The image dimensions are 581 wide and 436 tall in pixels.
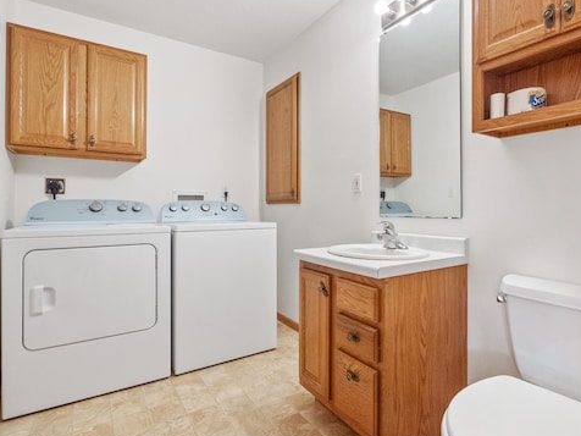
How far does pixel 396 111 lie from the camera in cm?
189

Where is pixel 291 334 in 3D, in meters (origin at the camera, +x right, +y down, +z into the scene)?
(0.02, 0.92, 2.87)

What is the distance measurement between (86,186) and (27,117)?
59 centimetres

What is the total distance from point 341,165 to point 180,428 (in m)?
1.69

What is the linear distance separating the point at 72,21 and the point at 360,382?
9.82ft

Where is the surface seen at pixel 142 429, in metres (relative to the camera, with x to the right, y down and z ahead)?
(-0.67, 0.97, 1.73)

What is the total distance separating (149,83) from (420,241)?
2.40m

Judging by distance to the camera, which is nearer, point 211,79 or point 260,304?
point 260,304

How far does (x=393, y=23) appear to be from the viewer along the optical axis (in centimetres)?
186

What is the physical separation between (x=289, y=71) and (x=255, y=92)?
523 millimetres

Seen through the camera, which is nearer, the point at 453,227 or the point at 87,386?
the point at 453,227

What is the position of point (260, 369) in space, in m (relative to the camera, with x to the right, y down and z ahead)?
(-0.18, 0.95, 2.29)

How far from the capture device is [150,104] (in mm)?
2880

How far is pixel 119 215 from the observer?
260 centimetres

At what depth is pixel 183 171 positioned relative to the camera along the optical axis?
302 centimetres

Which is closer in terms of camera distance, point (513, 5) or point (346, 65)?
point (513, 5)

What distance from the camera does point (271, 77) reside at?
322 cm

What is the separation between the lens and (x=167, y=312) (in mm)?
2241

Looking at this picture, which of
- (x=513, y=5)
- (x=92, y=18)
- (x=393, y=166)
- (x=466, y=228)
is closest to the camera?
(x=513, y=5)

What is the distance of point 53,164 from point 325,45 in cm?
206

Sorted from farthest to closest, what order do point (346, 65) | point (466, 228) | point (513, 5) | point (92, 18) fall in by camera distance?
point (92, 18) > point (346, 65) > point (466, 228) > point (513, 5)

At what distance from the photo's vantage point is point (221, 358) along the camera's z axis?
2.38 meters

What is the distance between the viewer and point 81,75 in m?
2.34
